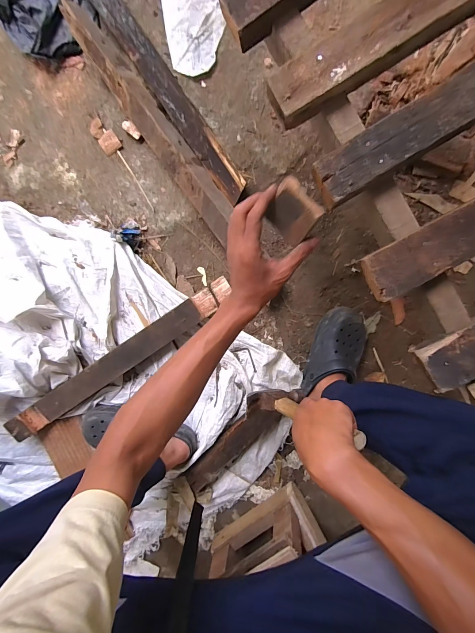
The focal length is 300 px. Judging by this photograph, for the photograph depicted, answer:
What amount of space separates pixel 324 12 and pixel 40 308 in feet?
2.950

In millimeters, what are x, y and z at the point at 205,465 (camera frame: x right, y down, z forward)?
(-79, 375, 719)

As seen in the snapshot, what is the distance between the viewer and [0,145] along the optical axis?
81.1cm

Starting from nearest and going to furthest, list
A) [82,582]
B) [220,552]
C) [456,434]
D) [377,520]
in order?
[82,582], [377,520], [456,434], [220,552]

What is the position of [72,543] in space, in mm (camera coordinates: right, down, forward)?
(-137, 191, 241)

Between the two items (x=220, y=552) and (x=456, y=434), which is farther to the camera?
(x=220, y=552)

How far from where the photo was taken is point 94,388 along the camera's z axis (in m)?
0.721

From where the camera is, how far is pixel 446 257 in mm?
371

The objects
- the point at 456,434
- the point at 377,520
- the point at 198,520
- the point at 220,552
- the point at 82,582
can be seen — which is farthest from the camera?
the point at 220,552

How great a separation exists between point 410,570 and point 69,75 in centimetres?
111.5

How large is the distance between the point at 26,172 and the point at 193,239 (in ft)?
1.499

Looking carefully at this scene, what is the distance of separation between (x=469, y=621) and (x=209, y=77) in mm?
983

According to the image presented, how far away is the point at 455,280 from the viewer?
0.673 meters

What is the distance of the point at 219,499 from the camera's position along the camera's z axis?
0.746 meters

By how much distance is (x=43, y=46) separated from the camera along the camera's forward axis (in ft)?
2.462

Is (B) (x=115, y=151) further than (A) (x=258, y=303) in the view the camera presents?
Yes

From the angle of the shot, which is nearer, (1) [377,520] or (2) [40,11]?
(1) [377,520]

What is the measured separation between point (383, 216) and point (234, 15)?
0.324 m

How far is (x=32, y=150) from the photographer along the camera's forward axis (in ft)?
2.633

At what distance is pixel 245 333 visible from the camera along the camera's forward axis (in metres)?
0.723

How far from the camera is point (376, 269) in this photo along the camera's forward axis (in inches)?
15.08

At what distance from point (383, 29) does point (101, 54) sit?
0.593 m

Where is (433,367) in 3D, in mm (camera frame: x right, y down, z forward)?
(261, 70, 377)
